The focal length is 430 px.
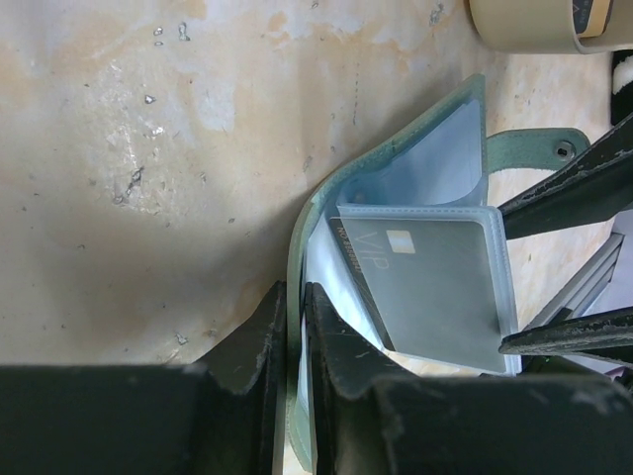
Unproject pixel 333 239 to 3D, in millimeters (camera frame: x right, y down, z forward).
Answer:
(6, 1, 162)

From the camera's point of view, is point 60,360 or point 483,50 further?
point 483,50

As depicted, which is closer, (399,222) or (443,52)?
(399,222)

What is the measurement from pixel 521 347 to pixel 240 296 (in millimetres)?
98

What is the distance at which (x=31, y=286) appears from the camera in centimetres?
9.6

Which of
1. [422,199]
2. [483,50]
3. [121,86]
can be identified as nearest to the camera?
[121,86]

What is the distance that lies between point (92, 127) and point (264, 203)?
5.8 cm

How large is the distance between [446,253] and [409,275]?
2.0 centimetres

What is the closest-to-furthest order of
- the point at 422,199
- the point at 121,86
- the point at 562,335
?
the point at 121,86 → the point at 562,335 → the point at 422,199

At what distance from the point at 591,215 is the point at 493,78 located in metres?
0.091

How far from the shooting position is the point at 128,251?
0.364ft

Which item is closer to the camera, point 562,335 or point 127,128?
point 127,128

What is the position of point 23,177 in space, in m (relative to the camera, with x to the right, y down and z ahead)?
(-0.064, -0.013, 0.089)

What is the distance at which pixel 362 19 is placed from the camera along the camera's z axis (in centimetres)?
14.7

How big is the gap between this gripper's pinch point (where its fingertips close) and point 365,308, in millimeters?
47

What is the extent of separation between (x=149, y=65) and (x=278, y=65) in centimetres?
4.0

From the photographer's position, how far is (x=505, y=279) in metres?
0.145

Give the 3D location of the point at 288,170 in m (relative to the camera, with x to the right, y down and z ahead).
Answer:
(-0.010, -0.022, 0.143)

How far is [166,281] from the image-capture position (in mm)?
122

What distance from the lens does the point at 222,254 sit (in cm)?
13.4

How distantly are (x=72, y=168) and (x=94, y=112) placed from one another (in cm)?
1.4

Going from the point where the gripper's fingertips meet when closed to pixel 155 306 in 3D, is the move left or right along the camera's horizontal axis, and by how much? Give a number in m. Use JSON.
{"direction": "left", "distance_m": 0.040}

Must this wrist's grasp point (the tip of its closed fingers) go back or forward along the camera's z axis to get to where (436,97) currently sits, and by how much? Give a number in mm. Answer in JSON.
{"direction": "forward", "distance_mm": 44}

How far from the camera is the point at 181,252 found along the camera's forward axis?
123 mm

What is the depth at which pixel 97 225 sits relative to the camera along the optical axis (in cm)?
10.3

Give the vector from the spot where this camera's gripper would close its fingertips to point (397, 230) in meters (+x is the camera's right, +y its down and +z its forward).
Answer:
(0.035, -0.022, 0.002)

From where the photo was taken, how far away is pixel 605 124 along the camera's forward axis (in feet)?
1.316
